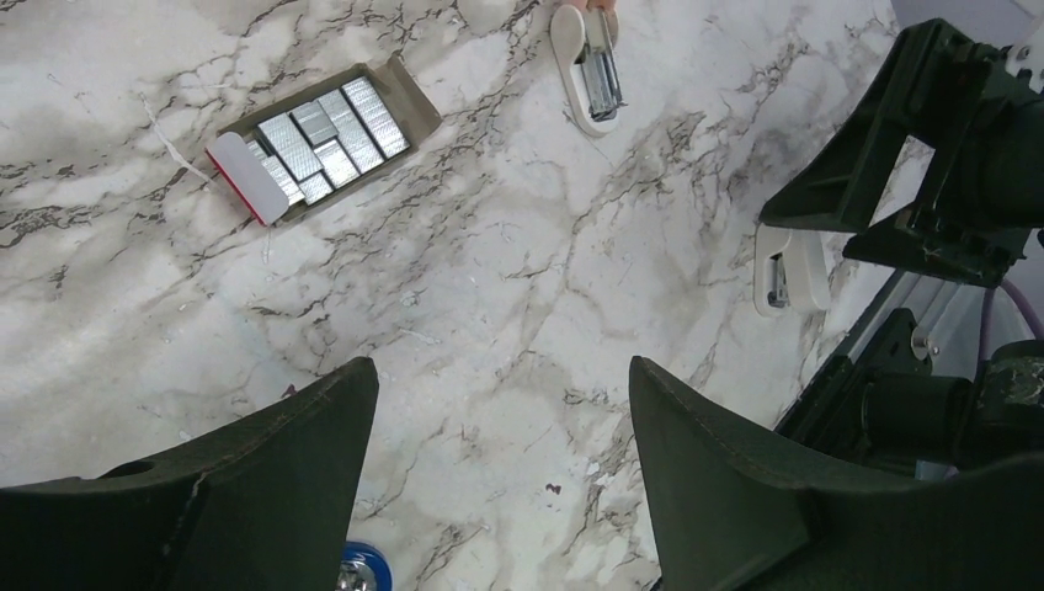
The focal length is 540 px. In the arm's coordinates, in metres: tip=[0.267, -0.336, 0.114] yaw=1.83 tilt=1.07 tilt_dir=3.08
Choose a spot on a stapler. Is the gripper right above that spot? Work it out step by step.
Stapler: pixel (585, 30)
Spot straight below the gripper: (395, 365)
Gap right in the picture ≈ 0.088 m
Gap up in the picture ≈ 0.173 m
Picture right, in the arm's axes = (cos(yaw), sin(yaw)) = (cos(1.83), sin(1.83)) = (-0.256, 0.967)
Picture up, in the arm's axes = (-sin(yaw), cos(yaw)) = (-0.967, -0.256)
Move = gap right × picture right + gap up × picture up = 0.088 × (-0.256, 0.967) + 0.173 × (-0.967, -0.256) = (-0.190, 0.041) m
Goal = tip + move = (0.267, -0.336) + (-0.190, 0.041) = (0.077, -0.295) m
Length of the move = √((-0.190)² + 0.041²) = 0.194 m
Lined up (within 0.02 m)? 0.194 ≥ 0.02, so no
